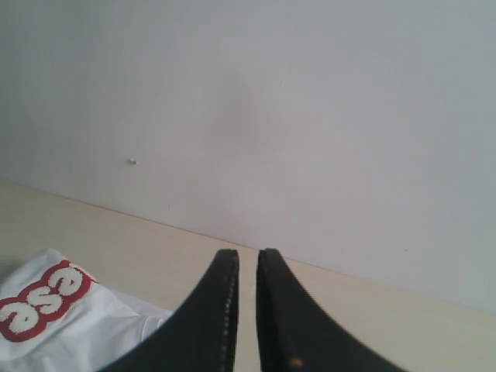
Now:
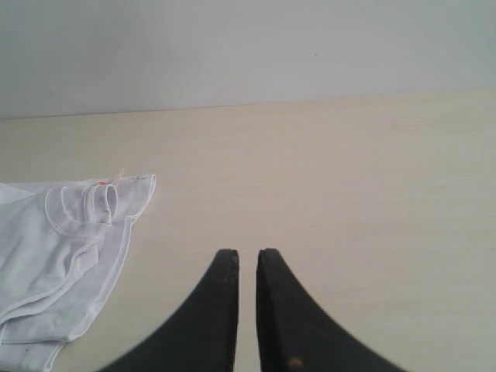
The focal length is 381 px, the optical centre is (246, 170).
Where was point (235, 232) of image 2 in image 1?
out of view
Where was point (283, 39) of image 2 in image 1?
[378, 230]
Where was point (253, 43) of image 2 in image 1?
[350, 224]
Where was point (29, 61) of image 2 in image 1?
[163, 180]
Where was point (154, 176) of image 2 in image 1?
hidden
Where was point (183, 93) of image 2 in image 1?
[275, 242]
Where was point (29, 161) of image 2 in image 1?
[135, 269]
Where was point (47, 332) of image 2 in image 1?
out of view
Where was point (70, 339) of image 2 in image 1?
out of view
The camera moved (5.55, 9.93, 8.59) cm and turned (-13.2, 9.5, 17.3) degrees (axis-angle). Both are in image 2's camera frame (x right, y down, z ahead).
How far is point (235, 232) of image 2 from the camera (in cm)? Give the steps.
Match in image 1: out of view, so can't triangulate
Estimated depth ~ 40.3 cm
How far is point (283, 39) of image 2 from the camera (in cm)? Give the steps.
Match in image 1: (378, 230)
Lens distortion: small
Without the rotation = (378, 230) rotated by (13.2, -9.5, -17.3) degrees = (310, 111)
Disparity in y = 111 - 39 = 72 px
Pixels from centre = 111 - 170 = -59 px
Depth = (focal length * move down - pixels from centre * move ahead) / disparity = (381 * 9.93 - (-59) * 8.59) / 72 = (3783.33 - (-506.81)) / 72 = 4290.14 / 72 = 59.6 cm
